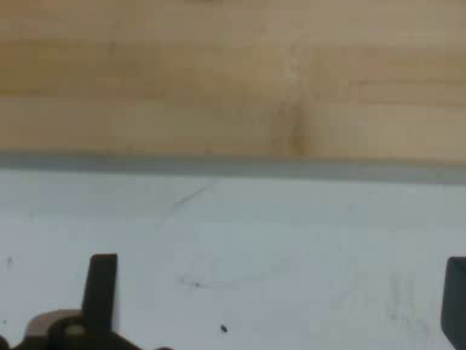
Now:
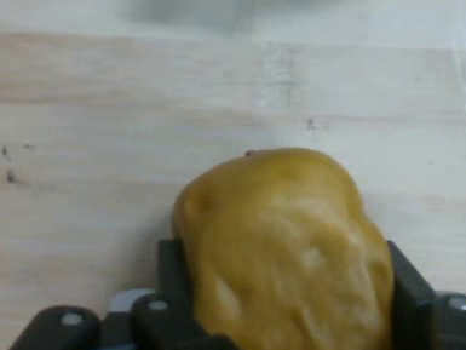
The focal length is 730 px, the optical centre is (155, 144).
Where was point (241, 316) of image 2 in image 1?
out of view
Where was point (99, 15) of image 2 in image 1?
out of view
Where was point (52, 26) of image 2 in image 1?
out of view
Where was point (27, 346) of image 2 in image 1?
on the gripper
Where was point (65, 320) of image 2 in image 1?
on the gripper
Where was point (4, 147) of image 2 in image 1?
out of view
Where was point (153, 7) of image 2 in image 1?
out of view
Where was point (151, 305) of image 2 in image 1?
on the gripper
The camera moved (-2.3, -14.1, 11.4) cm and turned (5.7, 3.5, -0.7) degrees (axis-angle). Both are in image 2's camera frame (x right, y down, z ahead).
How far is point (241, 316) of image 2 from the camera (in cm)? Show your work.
Same point in image 1: out of view, so can't triangulate
Depth ≈ 15.4 cm
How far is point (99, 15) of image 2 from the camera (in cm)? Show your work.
Same point in image 1: out of view, so can't triangulate
Depth ≈ 24.1 cm
